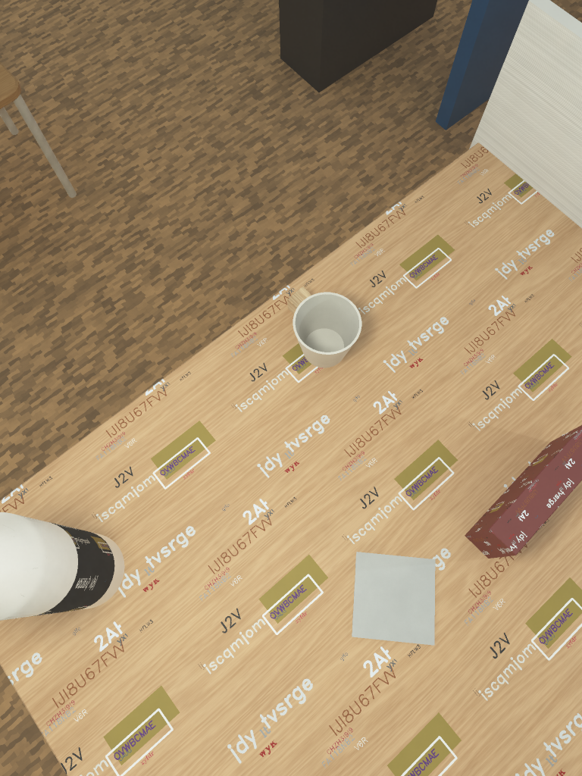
Tell me: the cup near (326, 327) or the spot at (300, 39), which is nearer the camera?
The cup near (326, 327).
Give me the depth of the spot at (558, 137). Measure in inches.
Around 30.4 inches.
Tell me the distance from the camera to the box near (530, 499). Measure in inches.
Around 24.3 inches.
The tile near (394, 599) or the spot at (298, 270), farther from camera?
The spot at (298, 270).
Please compute the straight-line distance between the tile near (394, 599) and the cup near (326, 327). Measure in inches.
Around 14.4 inches.
